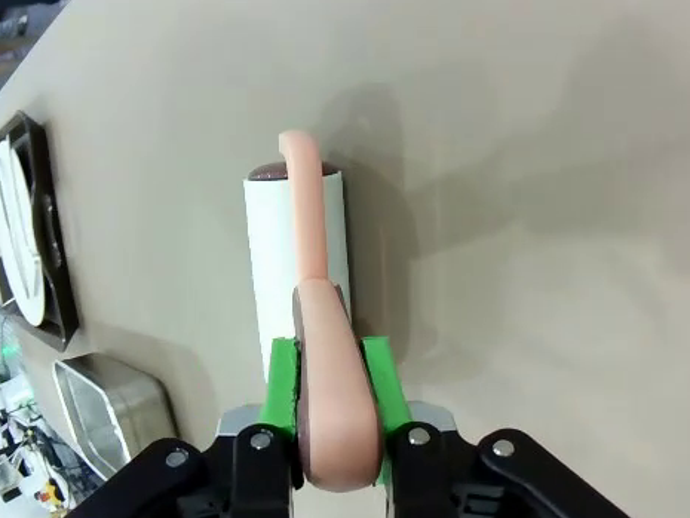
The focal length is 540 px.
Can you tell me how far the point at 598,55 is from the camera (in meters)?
0.16

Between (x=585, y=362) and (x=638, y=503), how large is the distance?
69 millimetres

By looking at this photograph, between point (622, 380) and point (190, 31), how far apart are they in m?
0.30

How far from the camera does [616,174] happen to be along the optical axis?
166 millimetres

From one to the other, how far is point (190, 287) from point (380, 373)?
0.27 meters

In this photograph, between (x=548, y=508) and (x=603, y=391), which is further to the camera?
(x=603, y=391)

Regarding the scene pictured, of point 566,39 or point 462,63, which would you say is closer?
point 566,39

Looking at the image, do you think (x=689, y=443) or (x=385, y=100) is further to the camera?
(x=385, y=100)

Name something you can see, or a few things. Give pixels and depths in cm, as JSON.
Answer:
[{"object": "dark brown handled tray", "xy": [58, 309], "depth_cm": 54.4}]

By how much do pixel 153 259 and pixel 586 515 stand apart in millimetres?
375

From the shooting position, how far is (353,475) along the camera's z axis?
10.9cm

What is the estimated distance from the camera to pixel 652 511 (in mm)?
179

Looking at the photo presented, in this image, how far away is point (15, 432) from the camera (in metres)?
2.25

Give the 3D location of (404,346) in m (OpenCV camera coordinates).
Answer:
(0.028, 0.041, 0.248)

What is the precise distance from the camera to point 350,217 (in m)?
0.25

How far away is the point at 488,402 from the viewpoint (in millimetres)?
224

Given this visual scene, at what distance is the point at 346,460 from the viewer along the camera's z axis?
0.11 meters

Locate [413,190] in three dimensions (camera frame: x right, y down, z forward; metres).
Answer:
(0.029, -0.029, 0.225)
